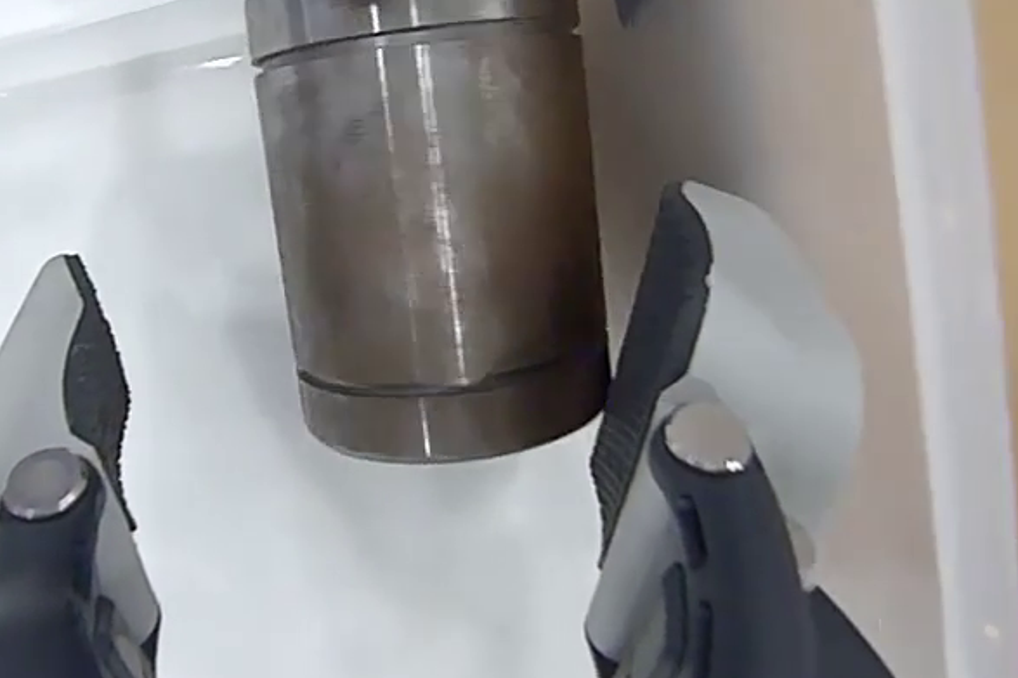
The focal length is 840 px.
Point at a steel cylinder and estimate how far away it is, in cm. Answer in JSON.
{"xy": [422, 85], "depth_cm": 10.9}
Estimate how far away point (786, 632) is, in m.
0.071
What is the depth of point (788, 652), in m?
0.069
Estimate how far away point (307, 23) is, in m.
0.113
